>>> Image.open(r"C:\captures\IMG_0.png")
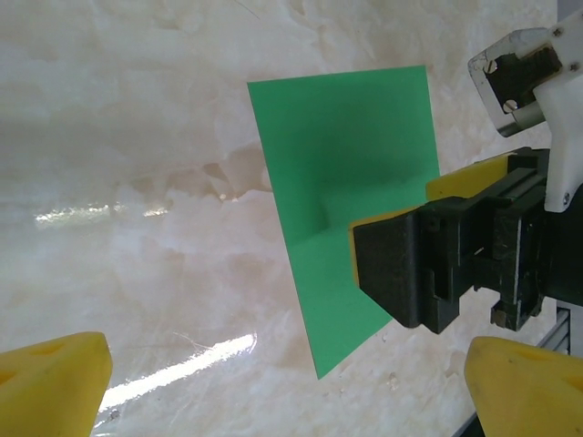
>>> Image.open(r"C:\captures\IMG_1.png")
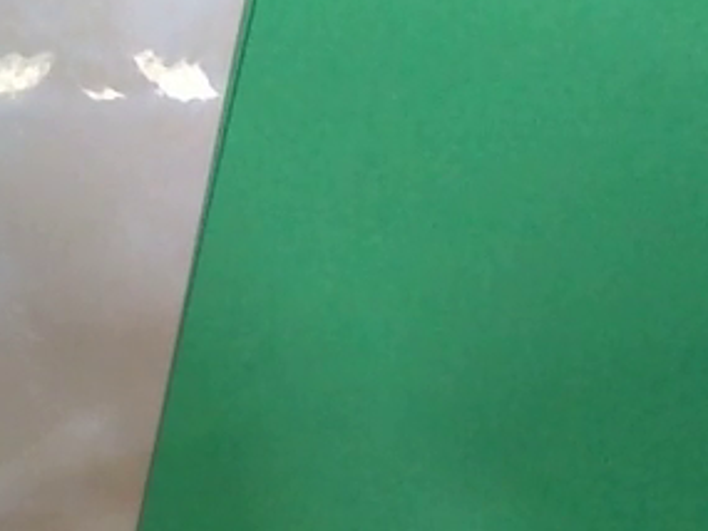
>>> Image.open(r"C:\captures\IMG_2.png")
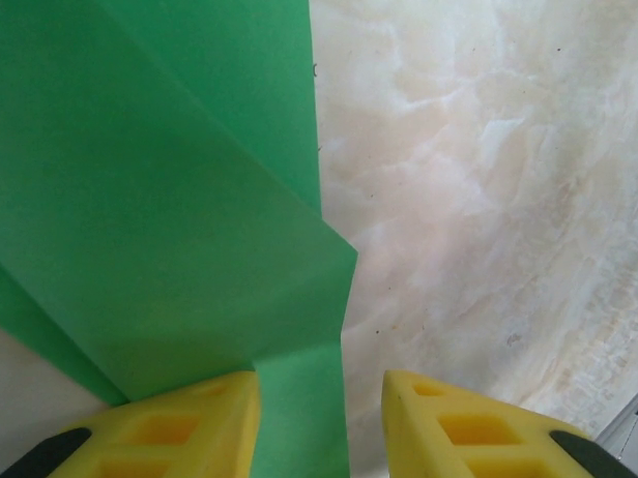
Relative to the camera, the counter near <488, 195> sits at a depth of 12.8 centimeters.
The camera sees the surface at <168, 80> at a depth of 5.7 centimeters.
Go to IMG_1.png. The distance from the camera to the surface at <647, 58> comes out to 8.9 centimeters.
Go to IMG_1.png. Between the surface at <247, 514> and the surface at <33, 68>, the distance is 3.9 centimeters.
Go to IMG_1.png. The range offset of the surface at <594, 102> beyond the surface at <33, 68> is 2.6 centimeters.
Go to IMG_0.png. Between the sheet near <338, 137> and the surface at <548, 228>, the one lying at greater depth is the sheet near <338, 137>.
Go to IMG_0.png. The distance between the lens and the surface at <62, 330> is 14.2 centimeters.
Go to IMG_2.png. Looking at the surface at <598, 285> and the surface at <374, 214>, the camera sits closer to the surface at <374, 214>.
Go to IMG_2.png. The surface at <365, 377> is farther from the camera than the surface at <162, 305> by 5.2 centimeters.
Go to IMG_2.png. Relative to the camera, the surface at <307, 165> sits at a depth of 7.9 centimeters.
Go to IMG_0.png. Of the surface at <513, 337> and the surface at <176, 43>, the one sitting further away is the surface at <513, 337>.
